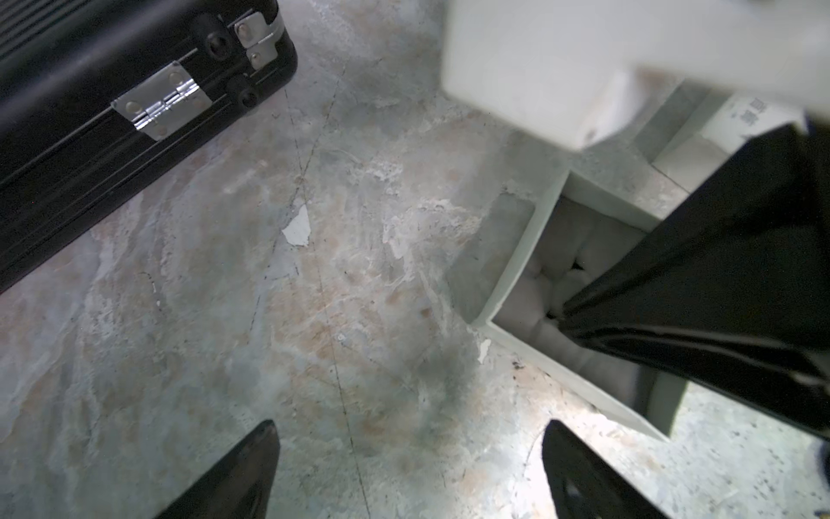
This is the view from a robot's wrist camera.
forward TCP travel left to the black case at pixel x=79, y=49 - 7.0 centimeters.
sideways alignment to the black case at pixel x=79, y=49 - 12.5 centimeters to the left.
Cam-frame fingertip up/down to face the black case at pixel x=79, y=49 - Up.
